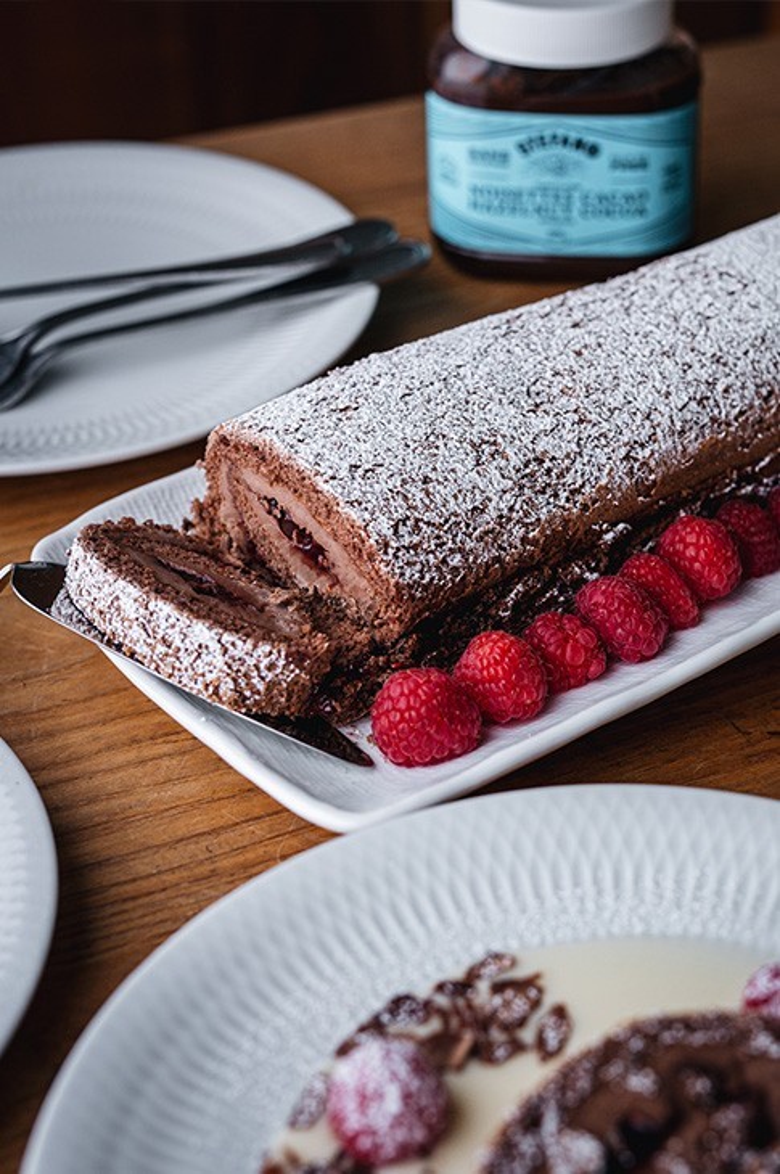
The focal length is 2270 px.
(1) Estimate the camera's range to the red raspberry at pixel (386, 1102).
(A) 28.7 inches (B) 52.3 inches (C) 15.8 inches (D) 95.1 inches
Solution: (C)
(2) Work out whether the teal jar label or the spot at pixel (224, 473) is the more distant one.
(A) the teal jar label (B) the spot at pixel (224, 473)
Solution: (A)
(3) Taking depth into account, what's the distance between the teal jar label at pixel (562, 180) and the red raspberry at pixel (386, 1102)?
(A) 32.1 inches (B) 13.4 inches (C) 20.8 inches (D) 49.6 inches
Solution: (B)
